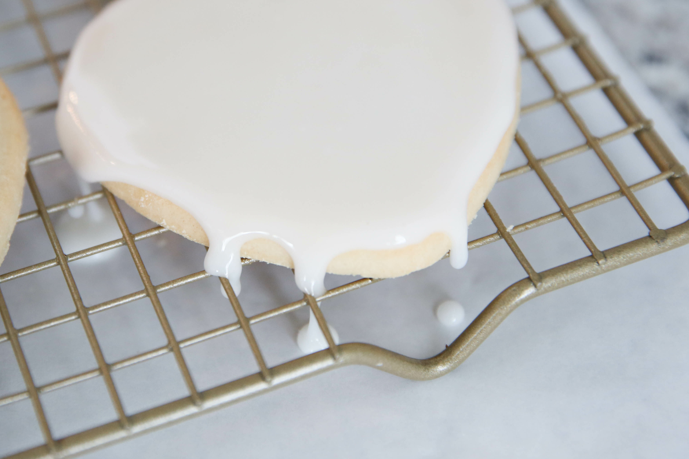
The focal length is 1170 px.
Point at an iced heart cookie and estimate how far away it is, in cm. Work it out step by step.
Pixel: (306, 105)
Opposite edges: (56, 125), (517, 89)
Span in the image = sqrt((517 - 56)^2 + (125 - 89)^2) = 462 px
True span: about 7.7 cm
Depth = focal length * true span / span in the image = 1170 * 7.7 / 462 = 19.5 cm
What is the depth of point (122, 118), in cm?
19.5
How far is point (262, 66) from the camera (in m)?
0.200
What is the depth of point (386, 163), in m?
0.187
